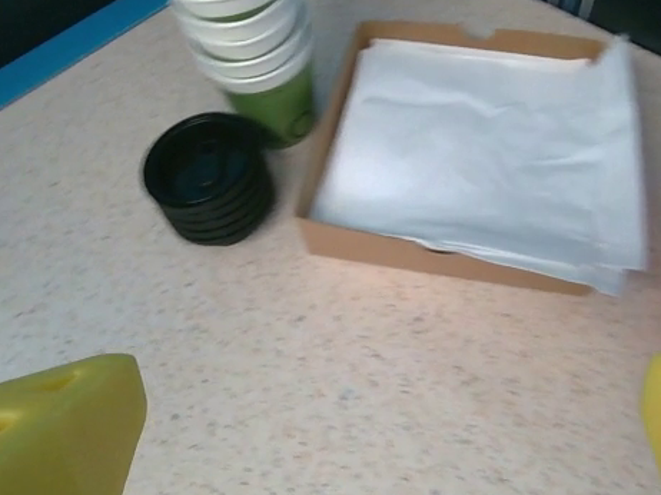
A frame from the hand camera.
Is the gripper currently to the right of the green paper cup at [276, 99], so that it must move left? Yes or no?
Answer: Yes
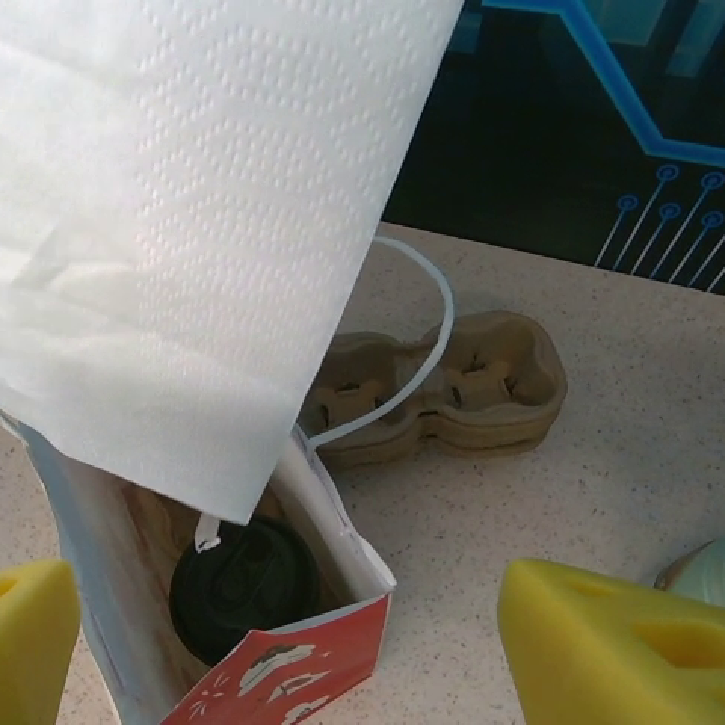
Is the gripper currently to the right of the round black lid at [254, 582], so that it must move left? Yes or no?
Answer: Yes
